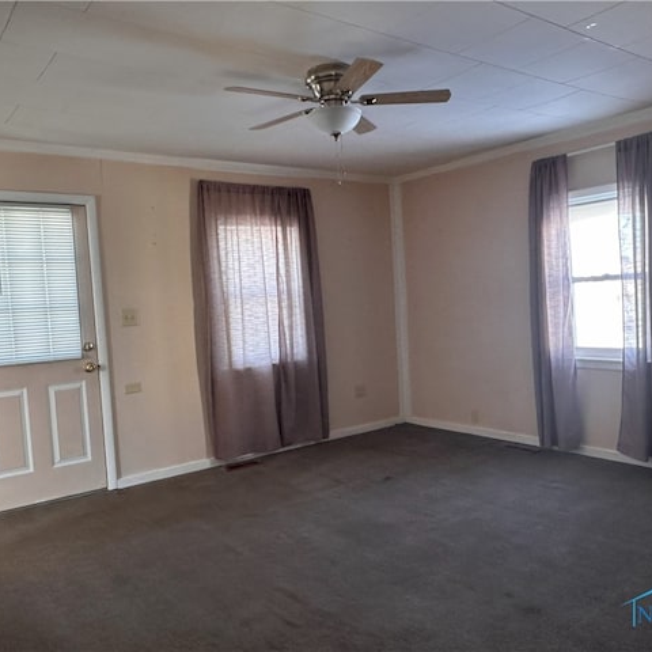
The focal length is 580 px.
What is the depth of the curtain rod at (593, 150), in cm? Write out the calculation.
Endpoints: (566, 155), (615, 143)
True size ~ 37.2 cm
Size in pixels = sqrt((615 - 566)**2 + (155 - 143)**2) = 50 px
Distance = focal length * true size / size in pixels = 580 * 37.2 / 50 = 431.5 cm
